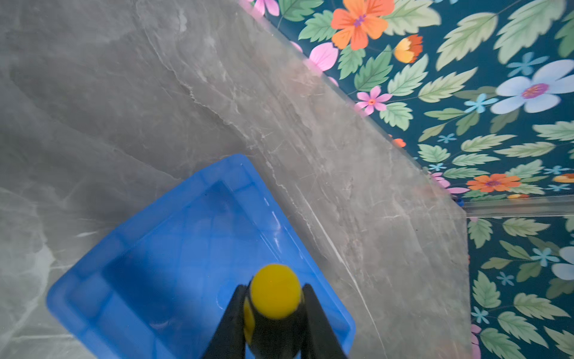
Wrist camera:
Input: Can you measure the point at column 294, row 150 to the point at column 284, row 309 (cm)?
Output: approx 22.4 cm
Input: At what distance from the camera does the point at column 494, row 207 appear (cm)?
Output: Its depth is about 52.6 cm.
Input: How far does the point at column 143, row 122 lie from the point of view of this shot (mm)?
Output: The point at column 143, row 122 sits about 183 mm away.
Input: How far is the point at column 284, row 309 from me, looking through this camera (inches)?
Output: About 2.5 in.
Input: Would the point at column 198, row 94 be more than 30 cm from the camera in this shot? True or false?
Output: false
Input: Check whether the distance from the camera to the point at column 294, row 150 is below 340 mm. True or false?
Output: true
